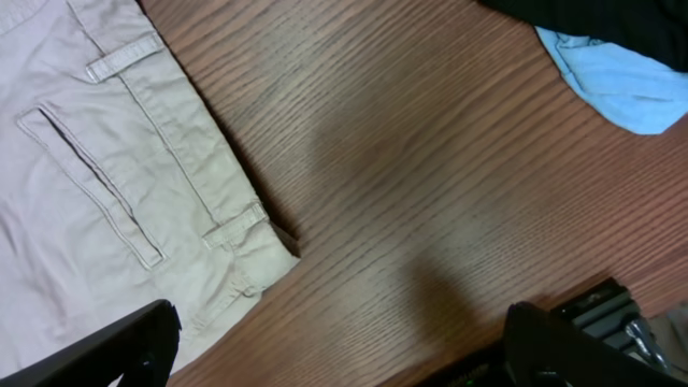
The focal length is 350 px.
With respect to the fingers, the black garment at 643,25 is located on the right.
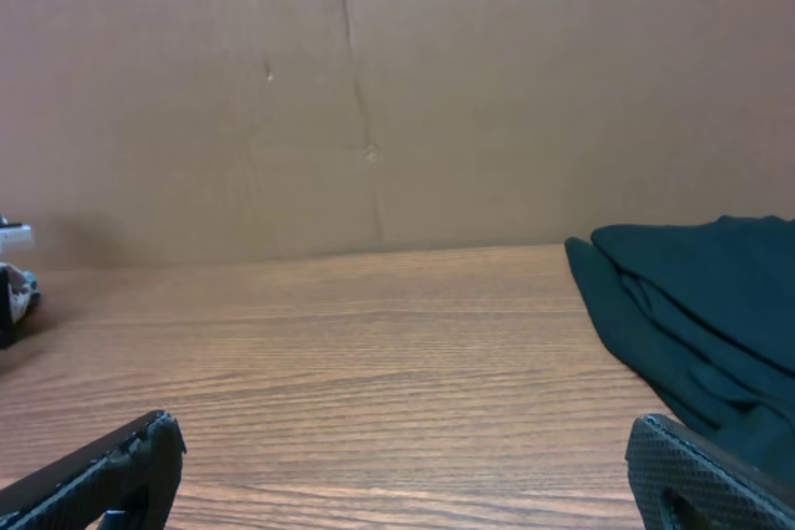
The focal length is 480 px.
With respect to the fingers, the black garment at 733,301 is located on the right.
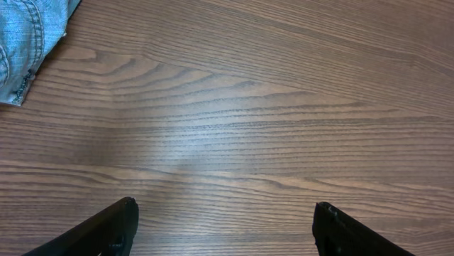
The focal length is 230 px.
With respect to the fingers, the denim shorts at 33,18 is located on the left.
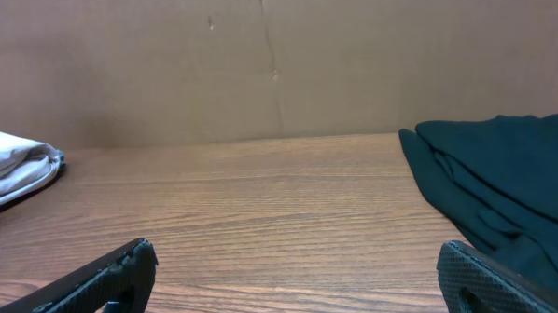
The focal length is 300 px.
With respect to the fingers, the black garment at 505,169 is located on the right.
